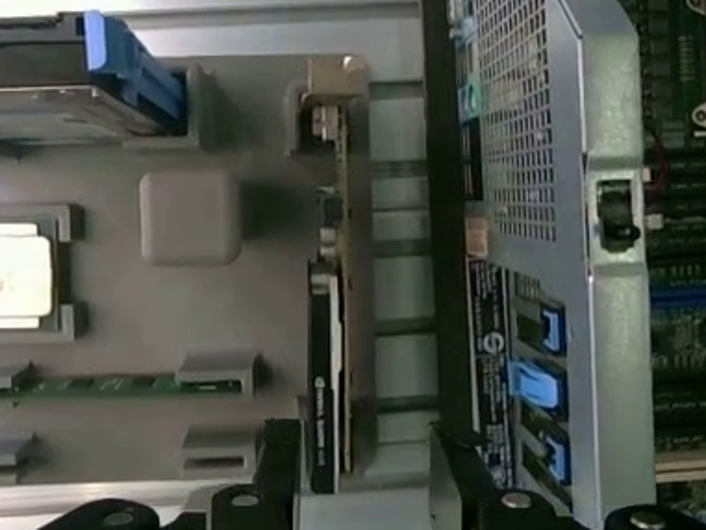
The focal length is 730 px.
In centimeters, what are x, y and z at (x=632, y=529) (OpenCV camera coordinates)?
(3.8, 3.6, 10.2)

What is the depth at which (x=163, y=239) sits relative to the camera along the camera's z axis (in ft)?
0.717

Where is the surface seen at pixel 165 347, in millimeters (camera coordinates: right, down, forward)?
(-92, 40, 361)

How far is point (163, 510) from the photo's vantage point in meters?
0.372

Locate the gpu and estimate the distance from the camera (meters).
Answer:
[325,319], 0.290 meters

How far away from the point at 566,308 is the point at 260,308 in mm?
178

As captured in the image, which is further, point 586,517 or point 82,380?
point 82,380

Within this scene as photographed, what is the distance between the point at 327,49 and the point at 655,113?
0.535 feet

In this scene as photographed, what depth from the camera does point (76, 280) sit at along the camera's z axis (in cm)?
35.4

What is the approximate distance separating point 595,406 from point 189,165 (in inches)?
8.88

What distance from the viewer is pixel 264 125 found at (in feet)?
1.168

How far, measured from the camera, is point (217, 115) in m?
0.354

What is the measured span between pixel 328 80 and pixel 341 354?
0.110 meters

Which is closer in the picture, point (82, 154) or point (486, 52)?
point (486, 52)

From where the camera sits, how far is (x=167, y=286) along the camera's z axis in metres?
0.359

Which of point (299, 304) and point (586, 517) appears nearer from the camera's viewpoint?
point (586, 517)

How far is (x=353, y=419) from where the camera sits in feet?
1.164

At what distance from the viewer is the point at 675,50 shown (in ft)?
1.147
